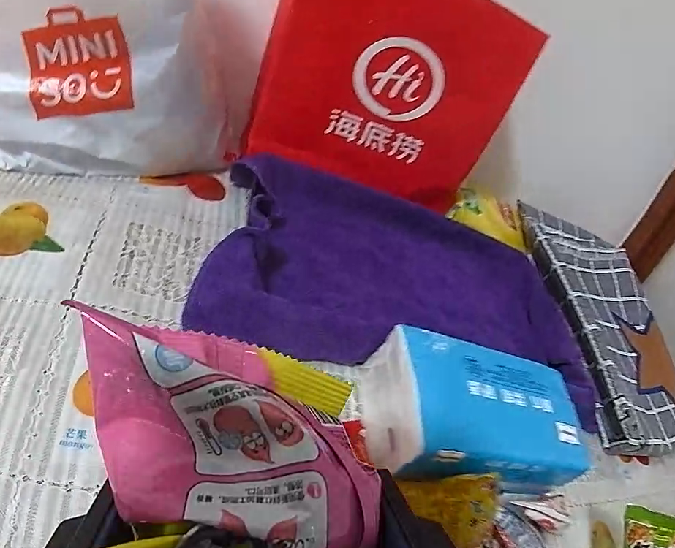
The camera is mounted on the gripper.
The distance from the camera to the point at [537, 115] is 0.561 m.
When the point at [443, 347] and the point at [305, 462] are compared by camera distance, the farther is the point at [443, 347].
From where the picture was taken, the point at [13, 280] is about 0.246 m away.
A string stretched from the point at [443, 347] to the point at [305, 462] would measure 0.198 m.
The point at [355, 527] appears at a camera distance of 0.082 m.
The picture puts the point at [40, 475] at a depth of 0.167 m.
